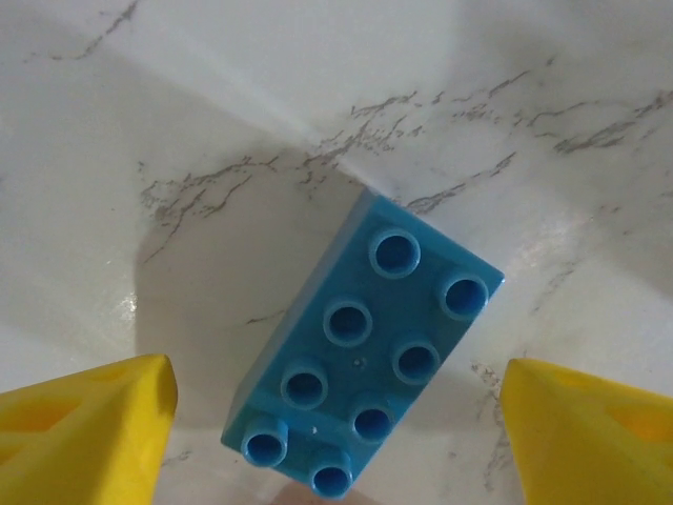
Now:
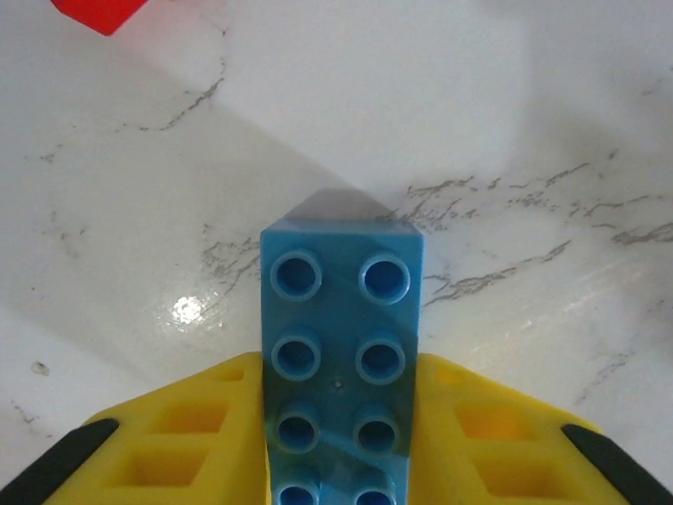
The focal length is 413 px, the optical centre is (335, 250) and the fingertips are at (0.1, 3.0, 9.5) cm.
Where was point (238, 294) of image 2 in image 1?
[183, 235]
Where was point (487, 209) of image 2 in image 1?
[433, 125]
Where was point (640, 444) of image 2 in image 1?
[588, 349]
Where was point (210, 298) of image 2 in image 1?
[154, 242]
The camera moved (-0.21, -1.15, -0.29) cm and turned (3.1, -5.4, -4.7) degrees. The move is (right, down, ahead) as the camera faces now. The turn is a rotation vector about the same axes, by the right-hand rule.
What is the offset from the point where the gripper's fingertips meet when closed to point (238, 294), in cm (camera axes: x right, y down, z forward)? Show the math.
Match in image 1: (183, 235)
Lens distortion: small
With the camera's turn undone = (183, 235) rotated by (-3.1, 5.4, 4.7) degrees = (227, 247)
Parallax in y = 247 - 294 = -47 px
Pixels from centre = 247 - 250 = -3 px
Depth = (focal length × move down - pixels from centre × move ahead) / parallax = (413 × (-1.15) - (-3) × (-0.29)) / (-47) = (-474.95 - 0.87) / (-47) = -475.82 / (-47) = 10.1 cm
Right of the camera = (x - centre x) × depth / focal length = (238 - 335) × 10.1 / 413 = -2.4 cm
Down from the camera = (y - centre y) × depth / focal length = (294 - 250) × 10.1 / 413 = 1.1 cm
From the fingertips = (right, down, depth) - fingertips = (-2.4, 1.1, 10.1) - (0.1, 3.0, 9.5) = (-2.5, -1.9, 0.6) cm
If I closed now, would that point be between the fingertips? maybe
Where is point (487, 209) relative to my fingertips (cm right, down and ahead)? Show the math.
Match in image 1: (433, 125)
Lens distortion: small
With the camera's turn undone = (433, 125) rotated by (-3.1, 5.4, 4.7) degrees = (483, 156)
Parallax in y = 156 - 209 = -53 px
Pixels from centre = 156 - 250 = -94 px
Depth = (focal length × move down - pixels from centre × move ahead) / parallax = (413 × (-1.15) - (-94) × (-0.29)) / (-53) = (-474.95 - 27.26) / (-53) = -502.21 / (-53) = 9.5 cm
Right of the camera = (x - centre x) × depth / focal length = (487 - 335) × 9.5 / 413 = 3.5 cm
Down from the camera = (y - centre y) × depth / focal length = (209 - 250) × 9.5 / 413 = -0.9 cm
From the fingertips = (right, down, depth) - fingertips = (3.5, -0.9, 9.5) - (0.1, 3.0, 9.5) = (3.4, -3.9, 0.0) cm
If I closed now, would that point be between the fingertips? no
